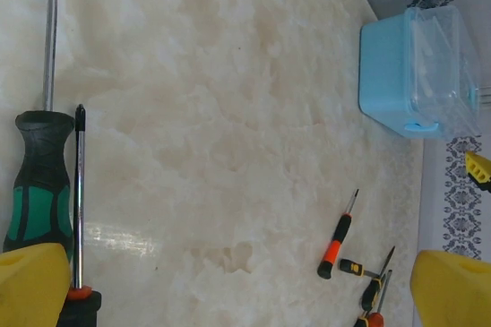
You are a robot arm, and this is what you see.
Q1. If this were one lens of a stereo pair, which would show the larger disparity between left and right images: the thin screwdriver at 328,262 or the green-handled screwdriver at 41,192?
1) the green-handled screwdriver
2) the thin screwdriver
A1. 1

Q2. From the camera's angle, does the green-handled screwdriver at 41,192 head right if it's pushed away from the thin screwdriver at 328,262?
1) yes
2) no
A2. 2

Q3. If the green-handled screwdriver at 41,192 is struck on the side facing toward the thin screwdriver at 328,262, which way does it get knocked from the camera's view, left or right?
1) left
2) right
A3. 1

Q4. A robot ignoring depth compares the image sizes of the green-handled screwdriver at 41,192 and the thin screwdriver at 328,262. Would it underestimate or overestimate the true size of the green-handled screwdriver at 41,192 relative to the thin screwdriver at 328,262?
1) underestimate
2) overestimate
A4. 2

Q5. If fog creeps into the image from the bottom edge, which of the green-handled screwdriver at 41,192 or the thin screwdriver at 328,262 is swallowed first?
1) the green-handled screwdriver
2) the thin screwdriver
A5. 2

